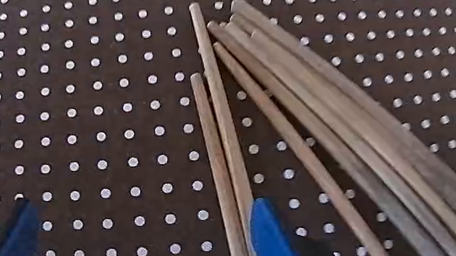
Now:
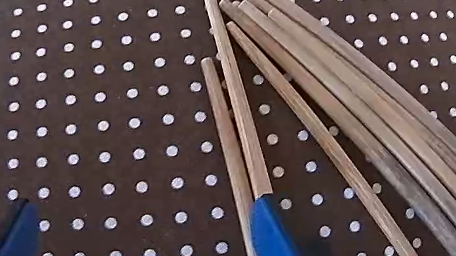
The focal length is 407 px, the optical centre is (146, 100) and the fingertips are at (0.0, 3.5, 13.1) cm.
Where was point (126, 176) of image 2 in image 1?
[121, 181]
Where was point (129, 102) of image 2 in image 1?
[124, 115]
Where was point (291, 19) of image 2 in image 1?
[272, 39]
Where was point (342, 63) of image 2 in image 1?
[319, 80]
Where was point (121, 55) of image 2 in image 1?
[117, 73]
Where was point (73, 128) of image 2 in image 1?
[73, 138]
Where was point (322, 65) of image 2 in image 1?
[300, 81]
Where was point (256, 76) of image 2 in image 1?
[239, 92]
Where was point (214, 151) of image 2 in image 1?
[201, 160]
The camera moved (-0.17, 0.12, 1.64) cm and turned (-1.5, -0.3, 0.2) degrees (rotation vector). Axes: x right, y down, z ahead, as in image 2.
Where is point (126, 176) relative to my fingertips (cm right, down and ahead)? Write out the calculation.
Match in image 1: (121, 181)
Lens distortion: small
Without the rotation = (121, 181) rotated by (1.5, 0.3, -0.2) degrees = (124, 170)
Disparity in y = 170 − 176 = -6 px, too small to triangulate
Estimated depth ≈ 13.9 cm
Right of the camera = (x − centre x) × depth / focal length = (126 − 146) × 13.9 / 407 = -0.7 cm
Down from the camera = (y − centre y) × depth / focal length = (176 − 100) × 13.9 / 407 = 2.6 cm
Offset = (right, down, depth) − fingertips = (-0.7, 2.6, 13.9) − (0.0, 3.5, 13.1) = (-0.7, -0.9, 0.8) cm
Would the fingertips close on that exact spot? maybe
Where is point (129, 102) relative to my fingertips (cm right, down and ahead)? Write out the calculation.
Match in image 1: (124, 115)
Lens distortion: small
Without the rotation = (124, 115) rotated by (1.5, 0.3, -0.2) degrees = (126, 104)
Disparity in x = 126 − 129 = -3 px, too small to triangulate
Estimated depth ≈ 15.1 cm
Right of the camera = (x − centre x) × depth / focal length = (129 − 146) × 15.1 / 407 = -0.6 cm
Down from the camera = (y − centre y) × depth / focal length = (102 − 100) × 15.1 / 407 = 0.1 cm
Offset = (right, down, depth) − fingertips = (-0.6, 0.1, 15.1) − (0.0, 3.5, 13.1) = (-0.6, -3.4, 2.0) cm
Would the fingertips close on that exact spot? no
